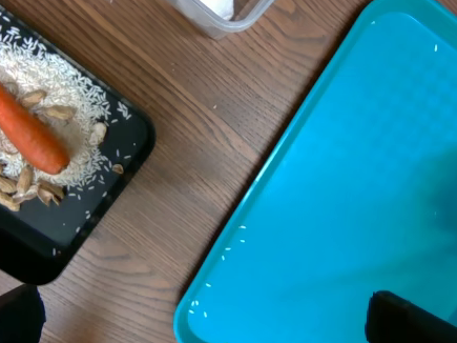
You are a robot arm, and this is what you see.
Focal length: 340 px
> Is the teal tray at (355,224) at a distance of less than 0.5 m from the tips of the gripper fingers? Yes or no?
yes
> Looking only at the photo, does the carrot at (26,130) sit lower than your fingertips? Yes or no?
no
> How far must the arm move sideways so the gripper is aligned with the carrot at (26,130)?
left by 0.146 m
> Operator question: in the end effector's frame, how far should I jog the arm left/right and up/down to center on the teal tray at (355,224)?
right by 0.155 m, down by 0.122 m
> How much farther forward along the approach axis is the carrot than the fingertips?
0.196 m
